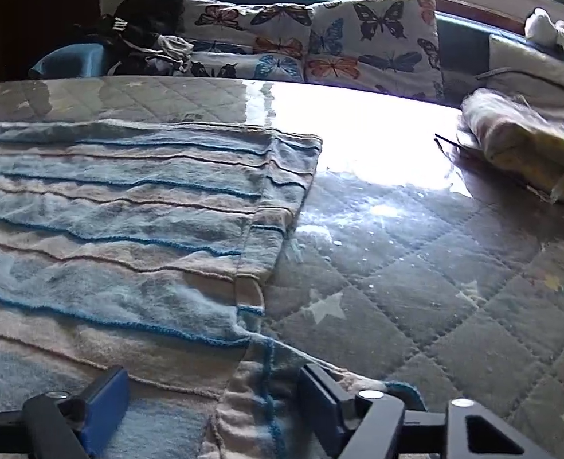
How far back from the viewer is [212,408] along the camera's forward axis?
14.8cm

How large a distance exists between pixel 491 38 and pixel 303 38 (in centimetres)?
88.1

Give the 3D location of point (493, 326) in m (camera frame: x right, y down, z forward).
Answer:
(0.116, 0.048, 0.207)

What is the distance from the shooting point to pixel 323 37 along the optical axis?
1.71 meters

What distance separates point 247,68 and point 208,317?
1.61 metres

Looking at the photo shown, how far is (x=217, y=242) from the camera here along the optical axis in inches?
9.20

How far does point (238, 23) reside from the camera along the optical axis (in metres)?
1.71

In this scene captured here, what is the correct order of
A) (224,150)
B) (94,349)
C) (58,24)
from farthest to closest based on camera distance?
(58,24), (224,150), (94,349)

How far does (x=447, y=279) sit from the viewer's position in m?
0.23

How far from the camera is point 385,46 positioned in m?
1.69

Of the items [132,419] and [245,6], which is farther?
[245,6]

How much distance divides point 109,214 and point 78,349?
4.60 inches

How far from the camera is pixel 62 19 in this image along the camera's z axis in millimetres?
2120

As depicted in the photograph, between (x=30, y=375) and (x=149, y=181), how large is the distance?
0.17 meters

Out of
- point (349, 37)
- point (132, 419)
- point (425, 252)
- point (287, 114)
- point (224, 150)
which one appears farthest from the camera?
point (349, 37)

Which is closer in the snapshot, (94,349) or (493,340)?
(94,349)

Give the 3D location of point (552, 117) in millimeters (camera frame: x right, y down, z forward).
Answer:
(1215, -517, 1565)

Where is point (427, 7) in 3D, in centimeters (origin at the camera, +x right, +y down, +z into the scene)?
(66.7, -97.2, 161.4)

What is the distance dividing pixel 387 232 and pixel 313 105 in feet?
0.80

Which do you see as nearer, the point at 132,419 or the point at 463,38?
the point at 132,419

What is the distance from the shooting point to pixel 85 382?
150 millimetres

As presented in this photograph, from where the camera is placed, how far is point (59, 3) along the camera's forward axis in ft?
6.81

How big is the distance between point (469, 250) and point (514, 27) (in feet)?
7.62
